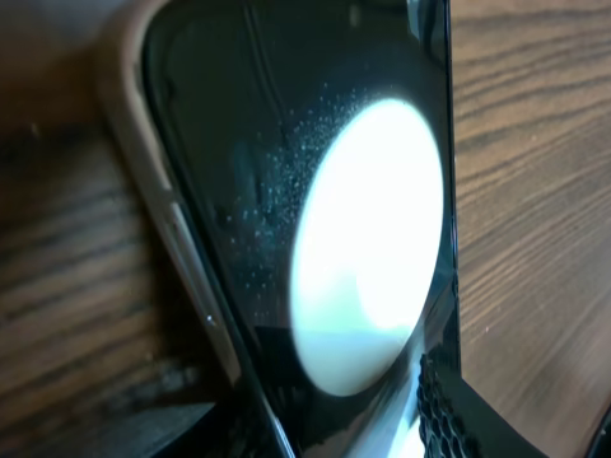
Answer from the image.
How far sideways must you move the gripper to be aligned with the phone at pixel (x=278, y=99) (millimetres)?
left 12

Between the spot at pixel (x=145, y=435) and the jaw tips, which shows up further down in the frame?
the spot at pixel (x=145, y=435)

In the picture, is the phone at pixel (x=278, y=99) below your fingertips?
no

